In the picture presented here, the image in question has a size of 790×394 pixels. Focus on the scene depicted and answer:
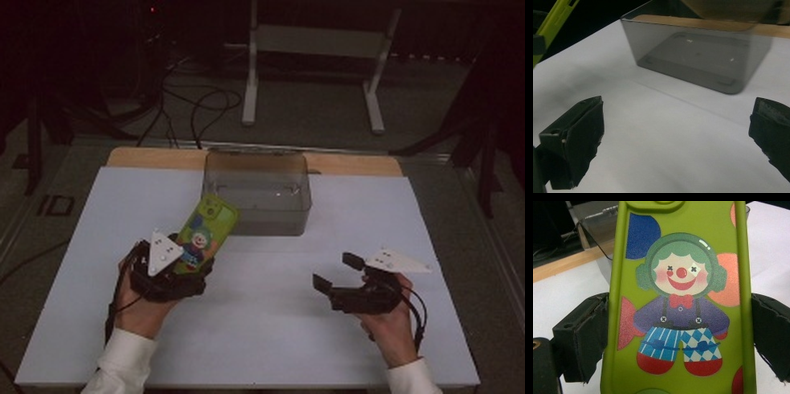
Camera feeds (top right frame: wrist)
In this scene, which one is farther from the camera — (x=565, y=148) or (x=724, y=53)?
(x=724, y=53)

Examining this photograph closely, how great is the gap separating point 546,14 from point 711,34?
0.791 feet

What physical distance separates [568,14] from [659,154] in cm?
19.6

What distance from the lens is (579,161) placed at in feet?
0.223

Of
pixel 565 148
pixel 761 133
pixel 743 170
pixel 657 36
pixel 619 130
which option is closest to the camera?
pixel 565 148

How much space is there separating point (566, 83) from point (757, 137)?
392 mm

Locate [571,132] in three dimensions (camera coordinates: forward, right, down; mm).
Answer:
(63, -33, 13)

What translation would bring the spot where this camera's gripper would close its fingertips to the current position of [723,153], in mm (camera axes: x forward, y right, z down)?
(86, 62, 58)

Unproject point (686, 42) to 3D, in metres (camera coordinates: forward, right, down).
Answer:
(0.246, 0.034, -0.076)

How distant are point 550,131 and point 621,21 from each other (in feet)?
0.945

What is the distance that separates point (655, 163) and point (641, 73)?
0.627 ft

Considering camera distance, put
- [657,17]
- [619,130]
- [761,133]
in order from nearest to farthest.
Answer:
[761,133], [619,130], [657,17]

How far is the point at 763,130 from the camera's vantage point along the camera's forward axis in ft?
0.264

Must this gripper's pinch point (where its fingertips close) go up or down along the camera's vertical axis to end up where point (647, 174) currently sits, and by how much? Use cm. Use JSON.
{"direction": "down", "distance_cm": 8.2}

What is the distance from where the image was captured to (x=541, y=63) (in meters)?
0.491

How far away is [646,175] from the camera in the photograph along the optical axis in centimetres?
19.7

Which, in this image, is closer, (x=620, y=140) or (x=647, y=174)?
(x=647, y=174)

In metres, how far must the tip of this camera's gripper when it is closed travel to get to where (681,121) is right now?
0.135

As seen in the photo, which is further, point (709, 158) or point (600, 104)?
point (709, 158)

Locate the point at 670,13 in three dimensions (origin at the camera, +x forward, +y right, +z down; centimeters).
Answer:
(40.9, 2.2, -19.6)

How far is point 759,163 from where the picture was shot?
182 mm

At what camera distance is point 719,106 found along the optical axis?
24.8 centimetres

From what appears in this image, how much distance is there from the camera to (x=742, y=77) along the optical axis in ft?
0.786

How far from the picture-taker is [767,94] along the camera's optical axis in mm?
246

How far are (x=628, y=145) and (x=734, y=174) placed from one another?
13.0 centimetres

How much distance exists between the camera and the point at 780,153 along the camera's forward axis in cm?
7.2

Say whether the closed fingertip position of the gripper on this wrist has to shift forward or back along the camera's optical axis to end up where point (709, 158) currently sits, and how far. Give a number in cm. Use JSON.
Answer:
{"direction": "forward", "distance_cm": 8.5}
